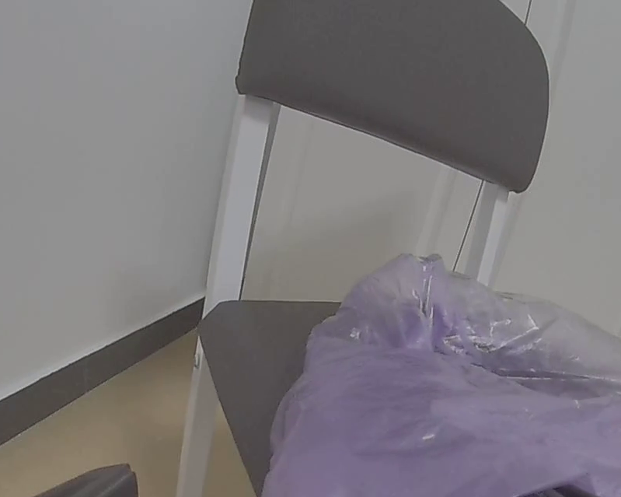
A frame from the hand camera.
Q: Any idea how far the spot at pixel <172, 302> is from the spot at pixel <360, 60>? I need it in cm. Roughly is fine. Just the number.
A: 82
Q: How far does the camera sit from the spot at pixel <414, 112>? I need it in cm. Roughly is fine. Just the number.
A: 36
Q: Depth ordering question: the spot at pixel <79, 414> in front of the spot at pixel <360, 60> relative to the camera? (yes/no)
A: no
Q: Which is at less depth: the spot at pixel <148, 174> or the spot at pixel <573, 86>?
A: spot at pixel <573, 86>
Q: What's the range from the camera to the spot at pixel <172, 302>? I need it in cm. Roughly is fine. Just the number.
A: 98
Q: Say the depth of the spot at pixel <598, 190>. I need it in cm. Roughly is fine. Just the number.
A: 59
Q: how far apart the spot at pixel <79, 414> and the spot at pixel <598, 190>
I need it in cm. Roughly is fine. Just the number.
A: 104
